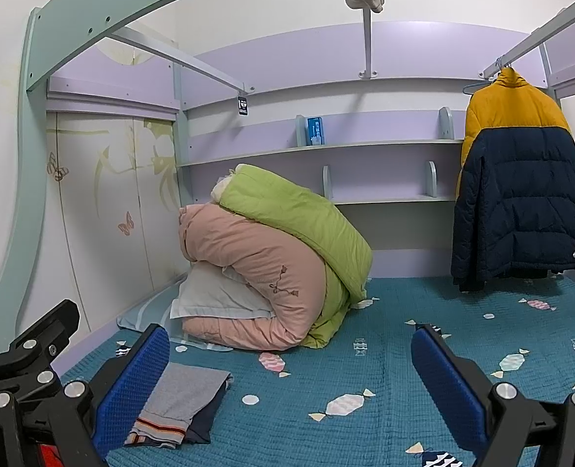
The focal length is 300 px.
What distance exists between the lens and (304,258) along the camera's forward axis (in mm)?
893

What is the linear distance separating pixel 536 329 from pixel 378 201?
78.5 centimetres

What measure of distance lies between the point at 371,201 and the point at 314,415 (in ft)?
2.755

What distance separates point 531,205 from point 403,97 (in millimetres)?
697

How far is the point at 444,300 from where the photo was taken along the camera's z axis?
1.044m

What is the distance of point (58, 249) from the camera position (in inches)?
30.32

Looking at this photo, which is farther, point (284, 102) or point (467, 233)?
point (284, 102)

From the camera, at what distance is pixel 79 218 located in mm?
864

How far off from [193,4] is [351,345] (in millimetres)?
1882

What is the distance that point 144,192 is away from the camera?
1.209 m

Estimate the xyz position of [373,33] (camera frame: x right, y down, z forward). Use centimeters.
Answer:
(37.9, -89.4, 108.4)

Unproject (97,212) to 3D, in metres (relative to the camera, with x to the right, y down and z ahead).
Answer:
(-0.701, -0.084, 0.952)

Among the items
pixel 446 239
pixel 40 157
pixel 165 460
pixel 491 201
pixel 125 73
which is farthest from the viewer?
pixel 446 239

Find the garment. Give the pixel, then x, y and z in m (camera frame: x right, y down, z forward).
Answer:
(180, 404), at (-0.252, 0.400, 0.594)

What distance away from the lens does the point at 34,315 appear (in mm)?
650

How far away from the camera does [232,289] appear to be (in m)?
0.942

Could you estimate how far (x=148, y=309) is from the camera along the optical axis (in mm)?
1046
